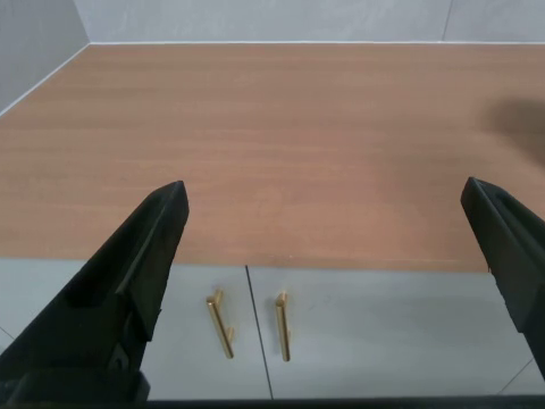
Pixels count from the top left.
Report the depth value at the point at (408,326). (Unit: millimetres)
474 mm
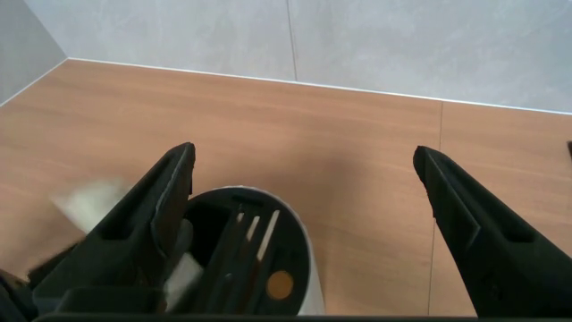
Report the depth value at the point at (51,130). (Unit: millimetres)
713 mm
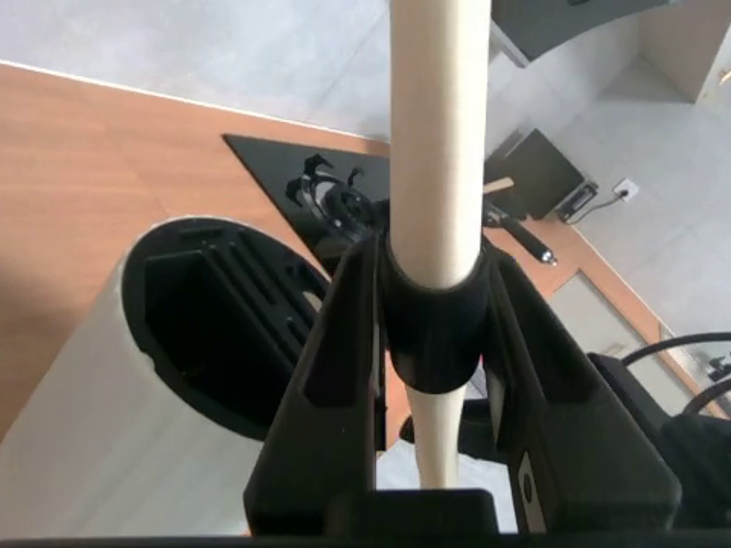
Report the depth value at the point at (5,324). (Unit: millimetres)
382 mm
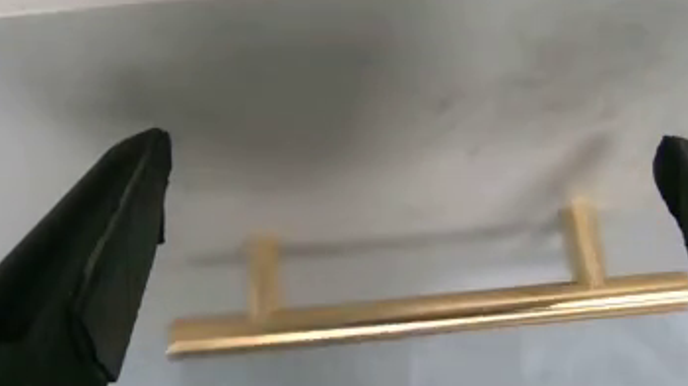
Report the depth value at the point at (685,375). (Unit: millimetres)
595 mm
